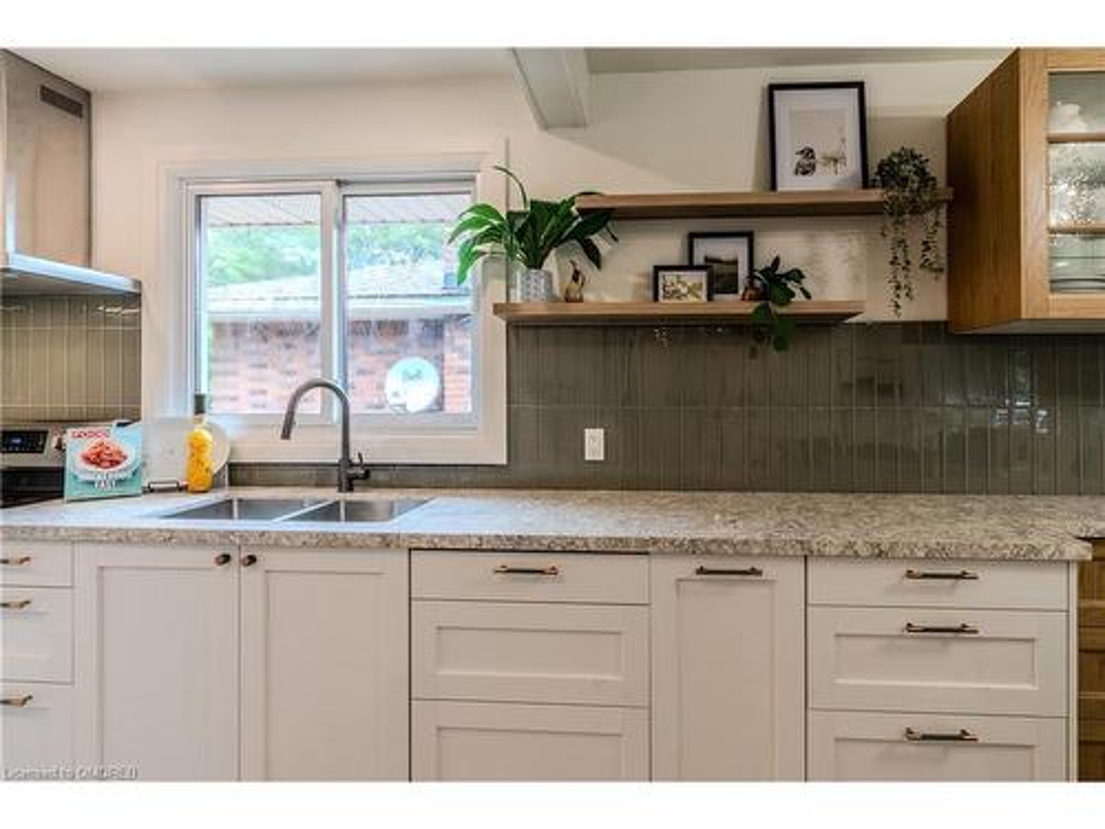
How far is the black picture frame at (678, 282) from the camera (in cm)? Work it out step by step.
Endpoints: (652, 284), (711, 284)
True size ≈ 18.4 cm
Apparent size = 711 − 652 = 59 px
Focal length ≈ 740 px
Distance from the camera = focal length × true size ÷ apparent size = 740 × 18.4 ÷ 59 = 230.8 cm
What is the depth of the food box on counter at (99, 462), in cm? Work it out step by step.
Endpoints: (64, 461), (144, 461)
True size ≈ 24.0 cm
Apparent size = 144 − 64 = 80 px
Distance from the camera = focal length × true size ÷ apparent size = 740 × 24.0 ÷ 80 = 222.0 cm
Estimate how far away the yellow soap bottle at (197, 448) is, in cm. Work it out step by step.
Endpoints: (199, 392), (199, 493)
True size ≈ 32.3 cm
Apparent size = 493 − 392 = 101 px
Distance from the camera = focal length × true size ÷ apparent size = 740 × 32.3 ÷ 101 = 236.7 cm
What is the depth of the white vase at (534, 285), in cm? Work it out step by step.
Endpoints: (516, 285), (557, 285)
True size ≈ 12.5 cm
Apparent size = 557 − 516 = 41 px
Distance from the camera = focal length × true size ÷ apparent size = 740 × 12.5 ÷ 41 = 225.6 cm
